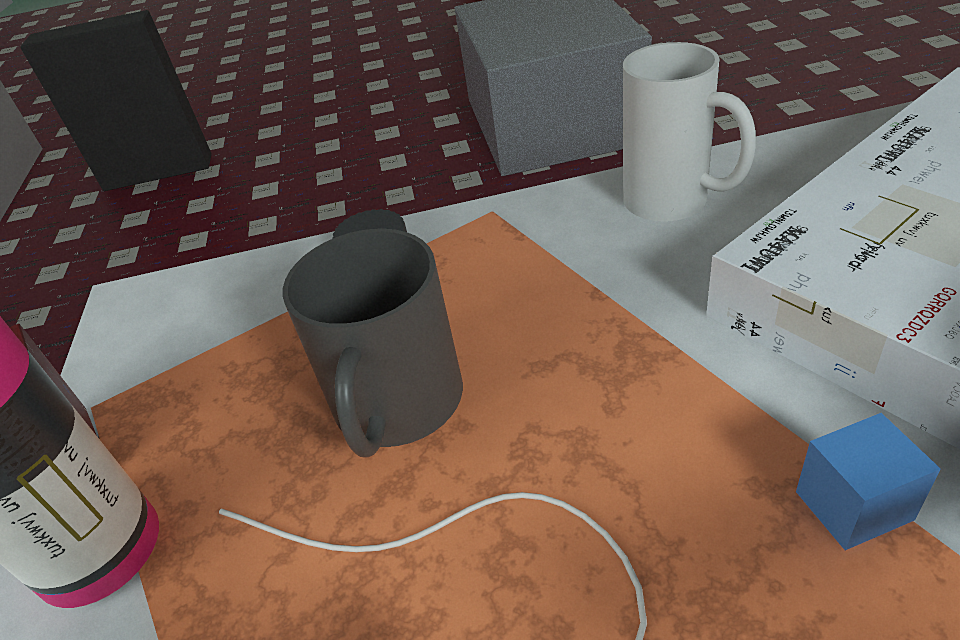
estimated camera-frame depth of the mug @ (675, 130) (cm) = 50.5
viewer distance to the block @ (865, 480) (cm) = 32.0
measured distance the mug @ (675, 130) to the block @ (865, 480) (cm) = 28.0
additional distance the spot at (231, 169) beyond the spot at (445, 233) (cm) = 176.6
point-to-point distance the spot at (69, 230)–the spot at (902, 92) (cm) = 257.4
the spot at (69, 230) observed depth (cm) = 220.4
